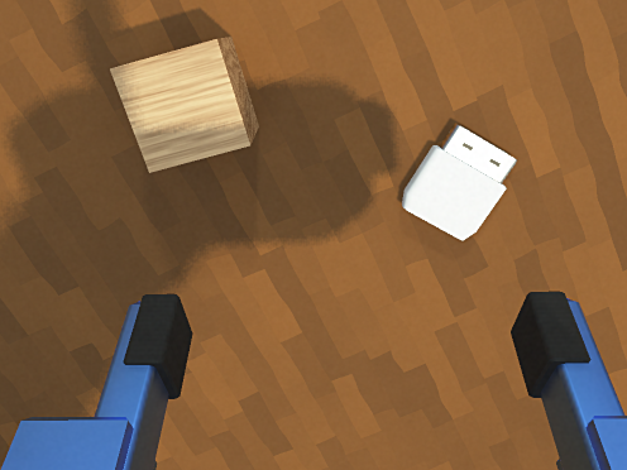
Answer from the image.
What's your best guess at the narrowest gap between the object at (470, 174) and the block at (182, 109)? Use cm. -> About 6.5 centimetres
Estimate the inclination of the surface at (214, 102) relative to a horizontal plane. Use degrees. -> About 0°
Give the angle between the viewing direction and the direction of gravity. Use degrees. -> About 22°
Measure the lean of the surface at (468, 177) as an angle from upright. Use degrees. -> About 90°
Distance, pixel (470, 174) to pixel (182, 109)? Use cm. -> About 11.5 centimetres
